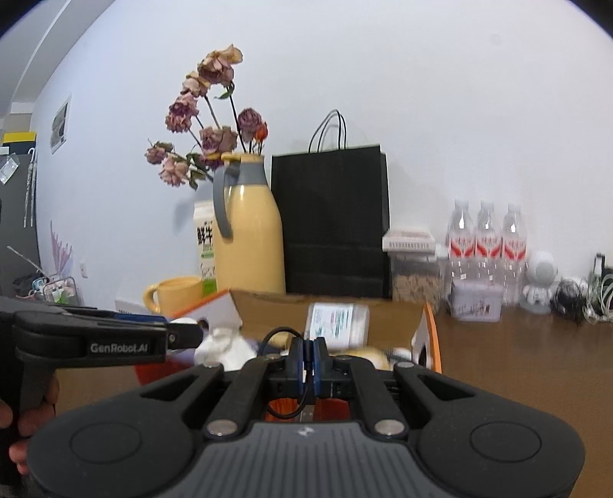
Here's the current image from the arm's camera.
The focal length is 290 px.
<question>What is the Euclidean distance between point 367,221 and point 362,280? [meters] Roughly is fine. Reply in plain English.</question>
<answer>The estimated distance from point 362,280 to point 367,221 is 0.12 m.</answer>
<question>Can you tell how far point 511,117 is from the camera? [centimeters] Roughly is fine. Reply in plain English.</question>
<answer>Along the camera's viewing axis, point 511,117 is 45 cm out.</answer>
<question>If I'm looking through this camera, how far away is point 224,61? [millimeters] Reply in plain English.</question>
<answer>Along the camera's viewing axis, point 224,61 is 384 mm out.</answer>
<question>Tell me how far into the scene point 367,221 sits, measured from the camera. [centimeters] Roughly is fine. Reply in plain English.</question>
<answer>The camera sees point 367,221 at a depth of 54 cm.</answer>
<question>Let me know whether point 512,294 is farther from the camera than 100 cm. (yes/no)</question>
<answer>no</answer>
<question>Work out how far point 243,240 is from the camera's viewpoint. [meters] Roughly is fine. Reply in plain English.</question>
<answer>Point 243,240 lies at roughly 0.50 m from the camera.</answer>
